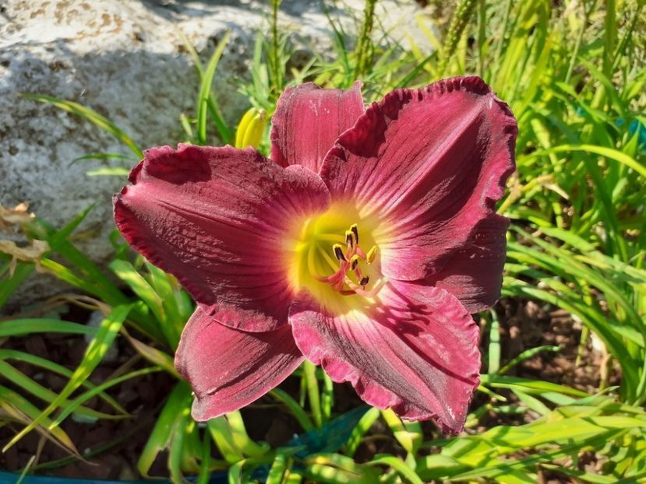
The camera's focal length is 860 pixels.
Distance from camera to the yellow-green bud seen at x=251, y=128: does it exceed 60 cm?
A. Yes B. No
B
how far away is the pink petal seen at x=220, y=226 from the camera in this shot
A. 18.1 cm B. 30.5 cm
B
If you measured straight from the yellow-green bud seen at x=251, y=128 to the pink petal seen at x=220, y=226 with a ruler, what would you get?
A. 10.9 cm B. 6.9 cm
B
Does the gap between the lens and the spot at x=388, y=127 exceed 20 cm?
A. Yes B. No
A
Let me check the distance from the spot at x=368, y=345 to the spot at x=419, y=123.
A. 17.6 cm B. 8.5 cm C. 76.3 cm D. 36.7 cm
B
